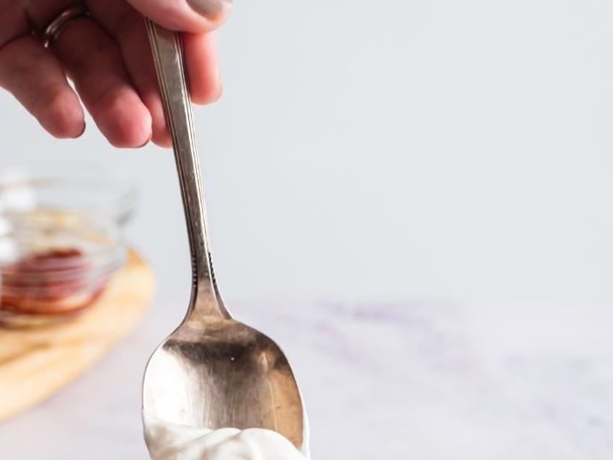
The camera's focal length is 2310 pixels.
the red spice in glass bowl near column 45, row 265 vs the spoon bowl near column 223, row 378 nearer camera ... the spoon bowl
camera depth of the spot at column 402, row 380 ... 110 centimetres
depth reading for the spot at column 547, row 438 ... 102 centimetres
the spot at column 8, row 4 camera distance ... 91 centimetres
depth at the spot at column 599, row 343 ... 115 centimetres
